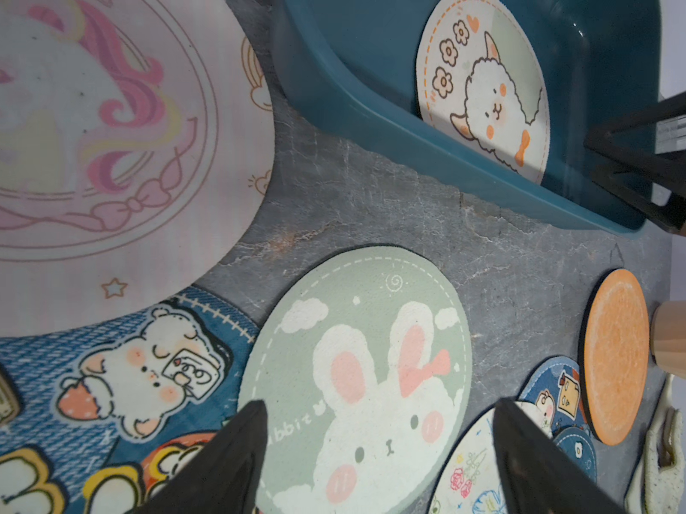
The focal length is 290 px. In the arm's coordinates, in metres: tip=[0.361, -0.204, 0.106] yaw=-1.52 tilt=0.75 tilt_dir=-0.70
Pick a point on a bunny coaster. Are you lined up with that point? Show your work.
Bunny coaster: pixel (359, 370)
Where the gripper would land if lowered vertically: (291, 353)
Error right in the image: about 0.045 m
Error up in the image: about -0.016 m
Image right, in the arm's axes = (cos(yaw), sin(yaw)) = (cos(-1.52), sin(-1.52)) = (0.051, -0.999)
Image up, in the arm's axes = (-sin(yaw), cos(yaw)) = (0.999, 0.051)
Move = error right * image right + error up * image up = 0.045 * (0.051, -0.999) + (-0.016) * (0.999, 0.051) = (-0.014, -0.046) m
Goal = tip + move = (0.361, -0.204) + (-0.014, -0.046) = (0.347, -0.250) m
Length of the move = sqrt((-0.014)^2 + (-0.046)^2) = 0.048 m
Lined up (within 0.02 m)? 0.048 >= 0.02, so no
